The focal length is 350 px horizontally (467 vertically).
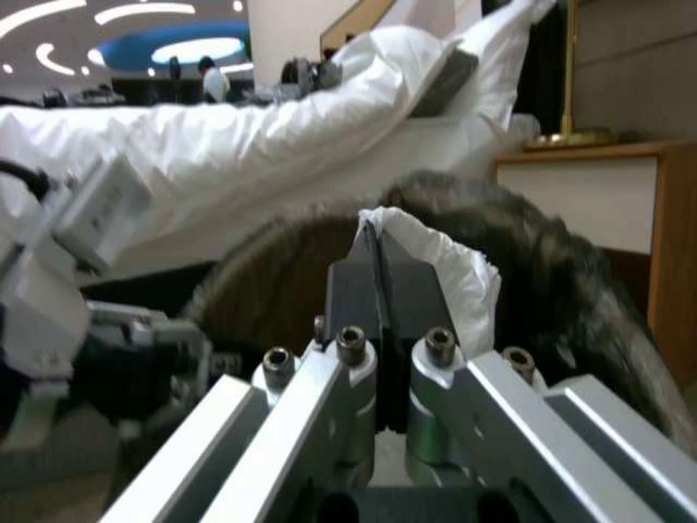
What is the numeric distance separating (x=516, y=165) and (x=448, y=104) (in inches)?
9.95

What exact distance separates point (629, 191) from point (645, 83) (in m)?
0.355

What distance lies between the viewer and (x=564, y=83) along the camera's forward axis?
890 mm

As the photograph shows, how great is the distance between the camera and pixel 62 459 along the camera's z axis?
0.672 m

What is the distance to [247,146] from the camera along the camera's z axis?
2.163 ft

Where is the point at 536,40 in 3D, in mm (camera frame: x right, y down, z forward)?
(569, -502, 1059)

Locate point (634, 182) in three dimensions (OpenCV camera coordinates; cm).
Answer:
(54.9, -11.4, 67.1)

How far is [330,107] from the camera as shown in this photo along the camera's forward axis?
0.735 meters

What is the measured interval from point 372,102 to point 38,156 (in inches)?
24.08

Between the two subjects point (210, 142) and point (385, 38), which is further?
point (385, 38)

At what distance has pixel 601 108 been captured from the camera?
964 millimetres

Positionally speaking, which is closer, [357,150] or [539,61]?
[357,150]

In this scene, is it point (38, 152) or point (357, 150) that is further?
point (357, 150)

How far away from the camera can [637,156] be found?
2.171ft

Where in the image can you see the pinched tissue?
(454, 264)

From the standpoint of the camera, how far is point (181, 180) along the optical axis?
1.987ft

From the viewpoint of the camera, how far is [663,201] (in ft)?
2.130

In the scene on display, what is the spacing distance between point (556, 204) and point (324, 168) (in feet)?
1.761
